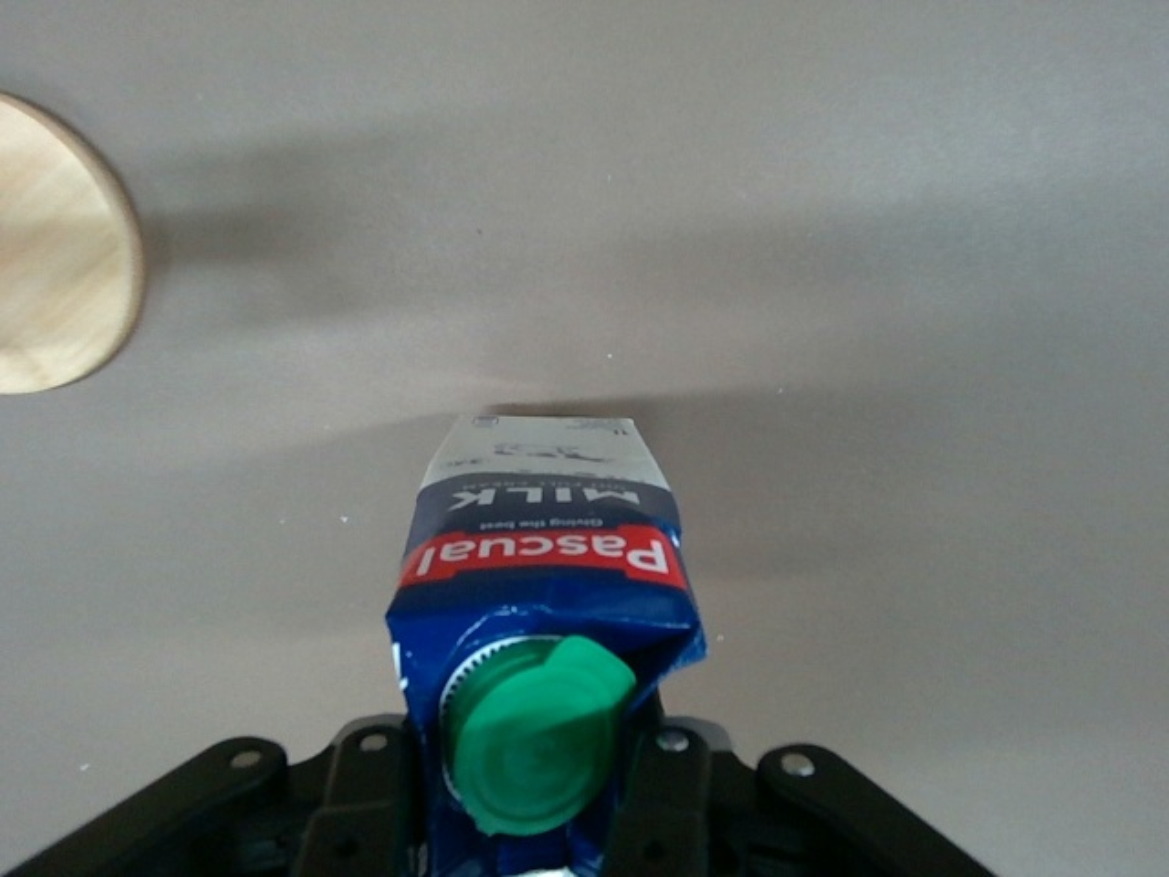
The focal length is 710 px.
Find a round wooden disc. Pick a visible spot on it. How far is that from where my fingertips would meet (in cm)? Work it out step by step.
Where the fingertips would meet: at (545, 714), depth: about 16.4 cm
Round wooden disc: at (70, 238), depth: about 28.4 cm
Forward = object depth - fingertip depth = 28.4 - 16.4 = 12.0 cm
Right of the fingertips: about -20.0 cm
Down from the fingertips: about -14.6 cm
Distance = sqrt(forward^2 + right^2 + down^2) = sqrt(12.0^2 + (-20.0)^2 + (-14.6)^2) = 27.5 cm
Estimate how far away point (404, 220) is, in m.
0.294
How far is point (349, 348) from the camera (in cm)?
30.7
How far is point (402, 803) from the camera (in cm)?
9.8
